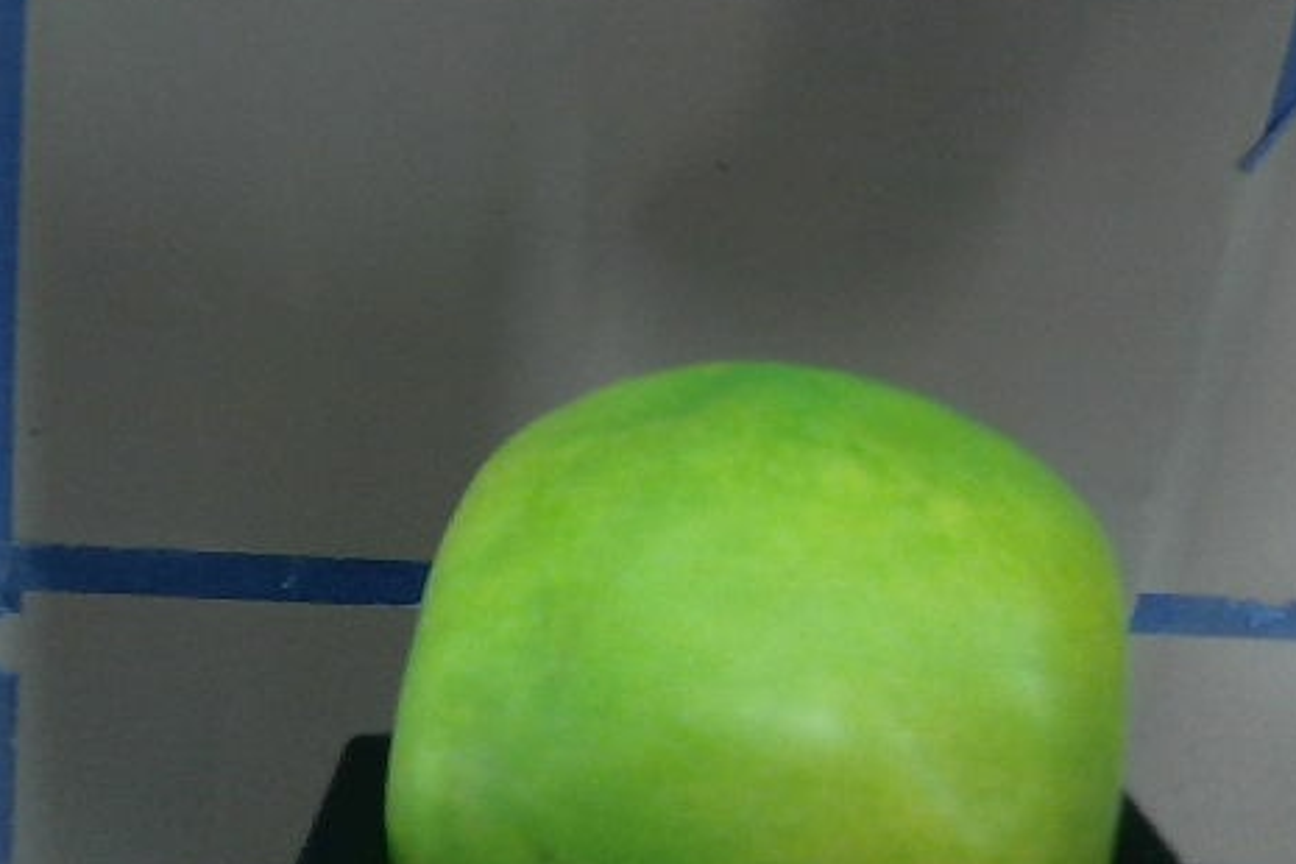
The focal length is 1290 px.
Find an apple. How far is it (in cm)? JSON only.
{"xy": [762, 706], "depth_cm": 13.8}
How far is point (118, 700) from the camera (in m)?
0.256
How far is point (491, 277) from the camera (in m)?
0.244
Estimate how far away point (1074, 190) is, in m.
0.258
